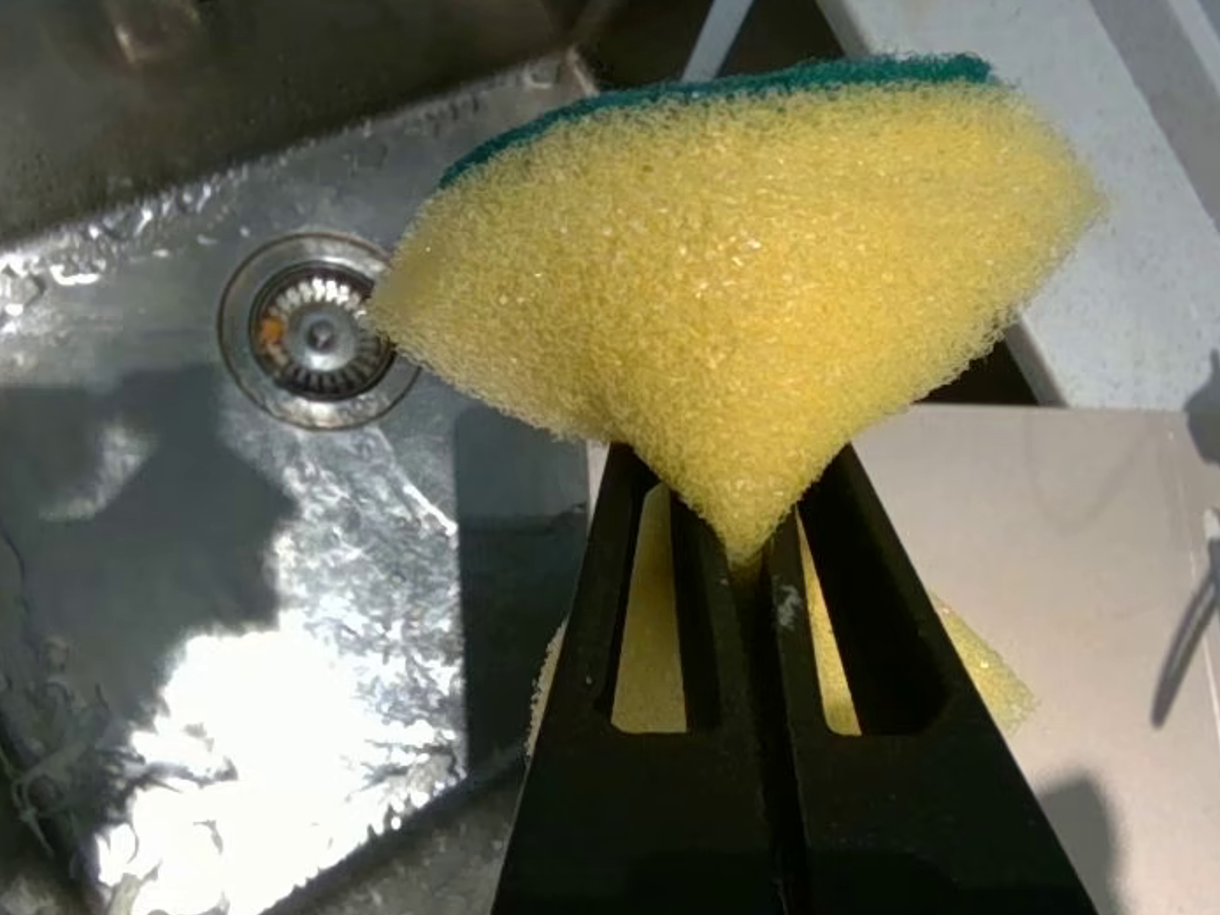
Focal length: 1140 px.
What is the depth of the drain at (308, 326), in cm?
63.1
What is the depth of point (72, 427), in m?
0.564
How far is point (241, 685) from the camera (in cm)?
56.6
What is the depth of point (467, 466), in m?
0.644
